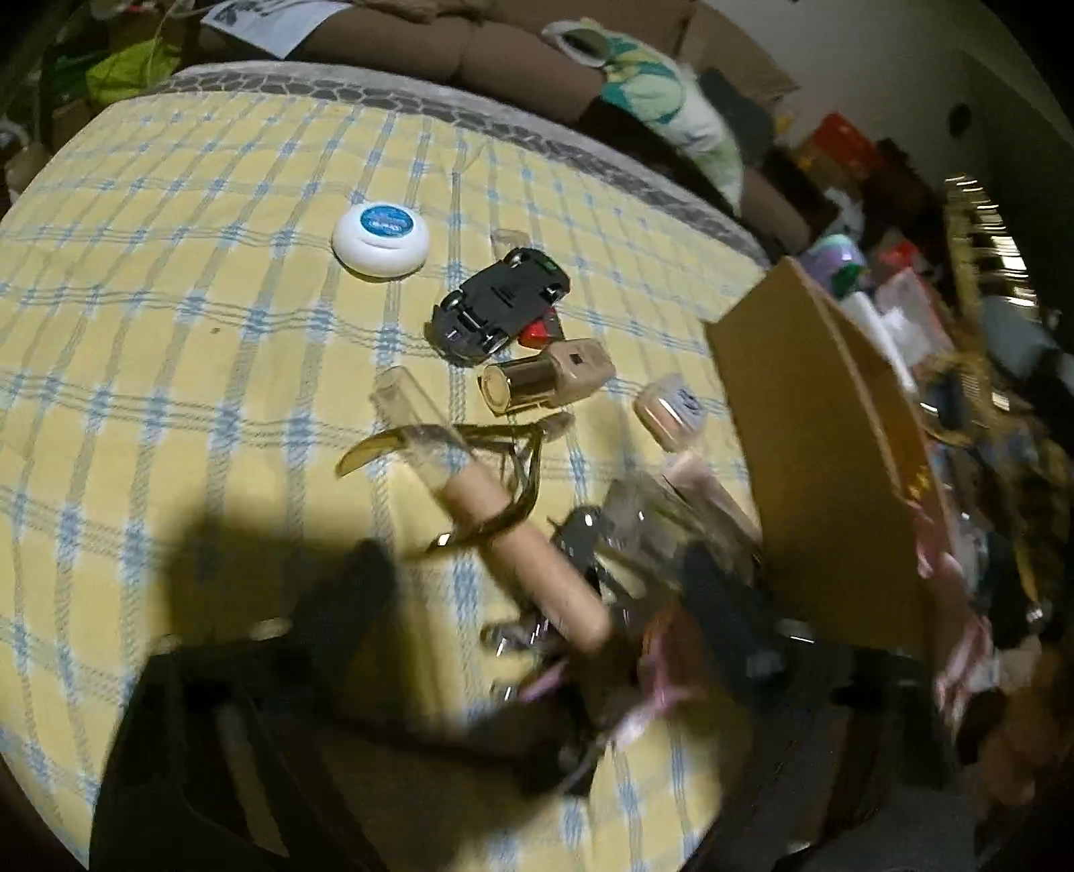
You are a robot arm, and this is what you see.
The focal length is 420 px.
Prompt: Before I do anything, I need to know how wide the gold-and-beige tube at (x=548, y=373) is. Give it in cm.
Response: 2.5cm

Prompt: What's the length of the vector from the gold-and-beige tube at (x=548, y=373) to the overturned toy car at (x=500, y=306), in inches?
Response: 1.3in

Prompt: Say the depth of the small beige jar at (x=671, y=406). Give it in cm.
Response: 19.6cm

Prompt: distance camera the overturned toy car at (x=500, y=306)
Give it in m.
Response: 0.165m

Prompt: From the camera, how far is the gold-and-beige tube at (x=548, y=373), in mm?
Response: 164mm

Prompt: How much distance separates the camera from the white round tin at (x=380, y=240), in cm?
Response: 15.8cm

